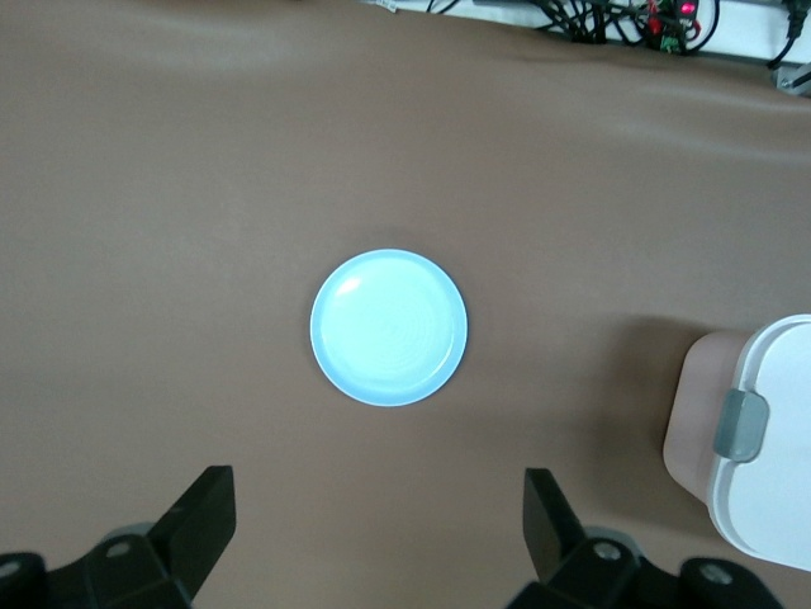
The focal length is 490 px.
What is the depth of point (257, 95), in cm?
59.3
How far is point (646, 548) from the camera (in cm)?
61.2
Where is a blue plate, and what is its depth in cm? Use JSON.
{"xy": [389, 326], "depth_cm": 59.6}
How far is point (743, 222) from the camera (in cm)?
61.0
